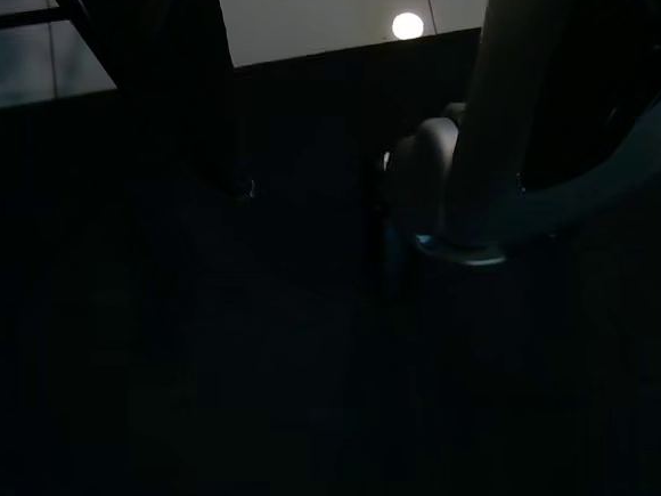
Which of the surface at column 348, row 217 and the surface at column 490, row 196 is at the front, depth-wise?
The surface at column 490, row 196 is in front.
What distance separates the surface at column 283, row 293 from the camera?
About 60.5 cm from the camera.
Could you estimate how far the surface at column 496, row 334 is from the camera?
Maybe 59.1 cm.
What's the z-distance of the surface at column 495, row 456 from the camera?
Depth: 57.2 cm.
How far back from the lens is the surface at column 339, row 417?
The depth is 58.2 cm.
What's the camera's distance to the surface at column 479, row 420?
57.8 cm.
